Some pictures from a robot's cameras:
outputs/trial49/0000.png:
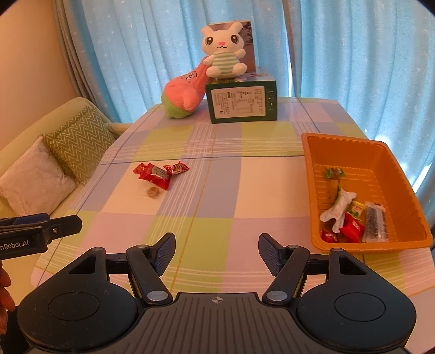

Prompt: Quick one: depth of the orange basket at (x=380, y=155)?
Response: 0.343 m.

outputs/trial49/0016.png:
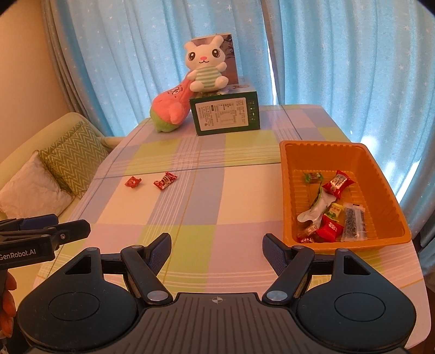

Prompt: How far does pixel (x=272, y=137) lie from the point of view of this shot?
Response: 0.576 m.

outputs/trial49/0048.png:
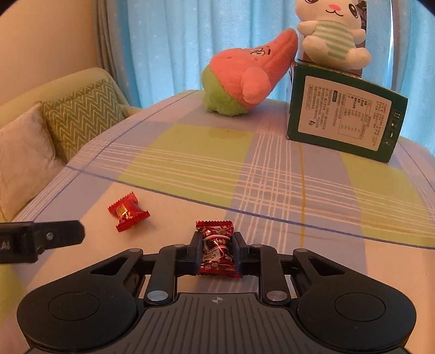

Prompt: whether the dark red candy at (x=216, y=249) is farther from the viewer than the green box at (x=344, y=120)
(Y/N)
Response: N.

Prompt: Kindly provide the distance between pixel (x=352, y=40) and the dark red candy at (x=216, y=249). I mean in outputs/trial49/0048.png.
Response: 0.359 m.

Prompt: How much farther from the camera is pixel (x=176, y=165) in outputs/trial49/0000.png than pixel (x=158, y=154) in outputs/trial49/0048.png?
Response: 0.171 m.

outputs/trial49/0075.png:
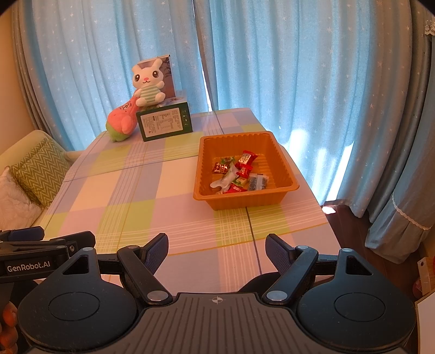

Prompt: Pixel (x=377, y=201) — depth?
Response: 1.092 m.

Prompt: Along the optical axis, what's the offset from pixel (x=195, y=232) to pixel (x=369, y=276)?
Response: -0.366 m.

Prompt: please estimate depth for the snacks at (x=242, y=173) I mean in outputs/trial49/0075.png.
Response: 0.515 m.

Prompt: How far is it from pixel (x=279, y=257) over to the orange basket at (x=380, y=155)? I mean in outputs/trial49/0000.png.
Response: 0.430 m.

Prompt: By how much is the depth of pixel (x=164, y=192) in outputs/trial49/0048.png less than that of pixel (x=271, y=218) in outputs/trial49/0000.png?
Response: 0.116 m.

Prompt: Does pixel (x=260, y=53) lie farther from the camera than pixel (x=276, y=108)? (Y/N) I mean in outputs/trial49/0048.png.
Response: N.

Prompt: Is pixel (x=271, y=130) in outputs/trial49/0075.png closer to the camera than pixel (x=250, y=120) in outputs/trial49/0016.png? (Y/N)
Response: N.

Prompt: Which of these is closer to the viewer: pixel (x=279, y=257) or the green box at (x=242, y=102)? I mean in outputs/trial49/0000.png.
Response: Pixel (x=279, y=257).

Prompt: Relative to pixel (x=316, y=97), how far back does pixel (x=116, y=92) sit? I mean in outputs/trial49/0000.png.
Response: 0.441 m.

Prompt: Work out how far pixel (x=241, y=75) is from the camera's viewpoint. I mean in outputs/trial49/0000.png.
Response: 0.562 m.

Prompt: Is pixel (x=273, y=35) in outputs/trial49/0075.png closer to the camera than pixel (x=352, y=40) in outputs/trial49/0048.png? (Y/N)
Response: N.

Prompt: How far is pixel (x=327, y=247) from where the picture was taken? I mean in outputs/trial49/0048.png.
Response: 0.162 m.

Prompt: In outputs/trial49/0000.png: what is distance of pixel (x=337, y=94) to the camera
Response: 0.686 m.

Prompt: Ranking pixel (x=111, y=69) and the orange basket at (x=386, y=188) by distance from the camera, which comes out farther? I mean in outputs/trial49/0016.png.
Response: Pixel (x=111, y=69).

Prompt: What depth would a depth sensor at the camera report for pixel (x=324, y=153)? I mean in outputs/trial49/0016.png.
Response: 0.413 m.

